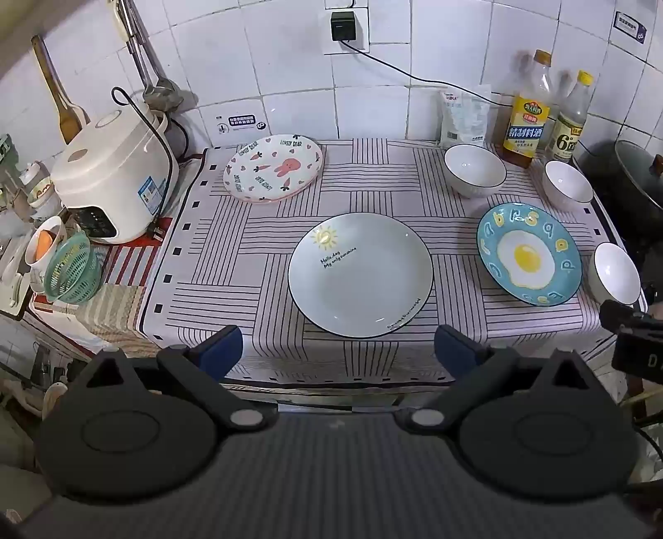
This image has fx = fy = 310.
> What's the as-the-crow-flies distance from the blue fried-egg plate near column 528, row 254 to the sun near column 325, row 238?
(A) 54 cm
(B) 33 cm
B
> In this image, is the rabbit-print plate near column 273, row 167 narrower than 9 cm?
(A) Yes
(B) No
B
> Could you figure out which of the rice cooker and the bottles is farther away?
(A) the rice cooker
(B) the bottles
B
